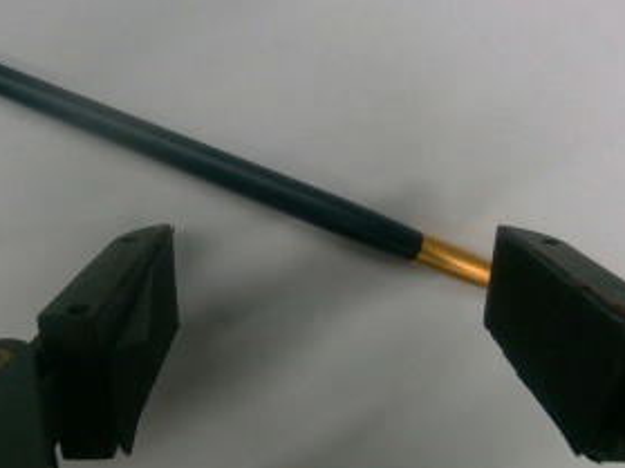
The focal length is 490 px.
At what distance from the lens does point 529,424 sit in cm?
13.9

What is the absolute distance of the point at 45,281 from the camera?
0.101 metres

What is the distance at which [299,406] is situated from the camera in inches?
4.79

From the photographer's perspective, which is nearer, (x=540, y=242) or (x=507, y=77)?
(x=540, y=242)

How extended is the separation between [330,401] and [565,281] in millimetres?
68

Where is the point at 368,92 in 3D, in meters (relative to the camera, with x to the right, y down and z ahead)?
(0.012, -0.031, 0.108)

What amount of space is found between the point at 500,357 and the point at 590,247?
3.7cm

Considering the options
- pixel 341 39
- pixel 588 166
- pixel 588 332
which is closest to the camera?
pixel 588 332

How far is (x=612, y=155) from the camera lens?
126 millimetres

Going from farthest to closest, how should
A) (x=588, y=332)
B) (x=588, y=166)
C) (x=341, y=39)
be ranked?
(x=588, y=166), (x=341, y=39), (x=588, y=332)

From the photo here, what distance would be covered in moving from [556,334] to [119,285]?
0.068 m

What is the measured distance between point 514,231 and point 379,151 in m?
0.035

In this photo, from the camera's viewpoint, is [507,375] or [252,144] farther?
[507,375]

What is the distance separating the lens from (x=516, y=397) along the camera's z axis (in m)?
0.136

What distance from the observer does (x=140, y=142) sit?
0.321 ft

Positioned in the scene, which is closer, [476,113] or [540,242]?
[540,242]

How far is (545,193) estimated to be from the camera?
0.124 m

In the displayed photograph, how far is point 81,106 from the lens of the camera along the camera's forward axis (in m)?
0.094

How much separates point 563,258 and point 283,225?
56mm

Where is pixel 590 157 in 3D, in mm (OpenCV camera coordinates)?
(69, -19, 125)

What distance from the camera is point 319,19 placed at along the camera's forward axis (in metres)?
0.102

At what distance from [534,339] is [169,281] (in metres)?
0.066

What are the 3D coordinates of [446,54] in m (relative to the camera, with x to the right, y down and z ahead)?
(0.030, -0.040, 0.110)
